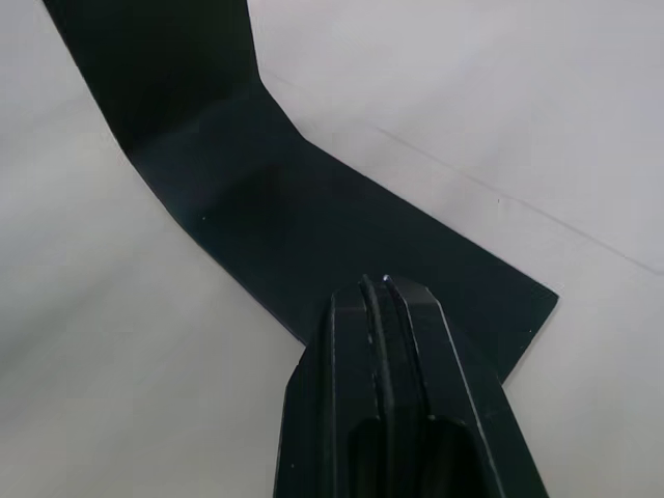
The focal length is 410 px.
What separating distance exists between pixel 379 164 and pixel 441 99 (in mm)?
46

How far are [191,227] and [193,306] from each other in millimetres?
26

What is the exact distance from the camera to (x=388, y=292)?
81 mm

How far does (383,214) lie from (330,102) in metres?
0.061

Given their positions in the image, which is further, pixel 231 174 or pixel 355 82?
pixel 355 82

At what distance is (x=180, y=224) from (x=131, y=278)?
0.069ft

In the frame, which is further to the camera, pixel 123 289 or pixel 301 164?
pixel 301 164

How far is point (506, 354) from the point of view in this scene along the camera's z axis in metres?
0.101

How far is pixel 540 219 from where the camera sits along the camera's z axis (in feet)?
0.418

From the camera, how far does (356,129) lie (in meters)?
0.153

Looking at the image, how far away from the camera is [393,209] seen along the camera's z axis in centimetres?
13.0

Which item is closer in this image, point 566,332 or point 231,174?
point 566,332

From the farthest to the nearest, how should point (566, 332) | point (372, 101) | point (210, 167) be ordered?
1. point (372, 101)
2. point (210, 167)
3. point (566, 332)

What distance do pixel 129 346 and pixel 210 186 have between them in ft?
0.178

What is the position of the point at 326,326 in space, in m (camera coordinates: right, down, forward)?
(-0.001, 0.014, 0.071)

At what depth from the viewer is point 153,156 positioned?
131 mm

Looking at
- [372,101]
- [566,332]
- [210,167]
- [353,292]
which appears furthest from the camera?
[372,101]

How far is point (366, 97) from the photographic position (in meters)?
0.164

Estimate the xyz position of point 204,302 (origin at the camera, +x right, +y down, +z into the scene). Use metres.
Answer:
(-0.035, 0.015, 0.110)

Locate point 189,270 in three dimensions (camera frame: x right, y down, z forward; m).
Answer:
(-0.041, 0.007, 0.116)

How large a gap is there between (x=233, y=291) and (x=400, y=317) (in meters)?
0.056

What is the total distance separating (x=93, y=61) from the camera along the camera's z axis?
103mm

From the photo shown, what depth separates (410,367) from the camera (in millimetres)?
62
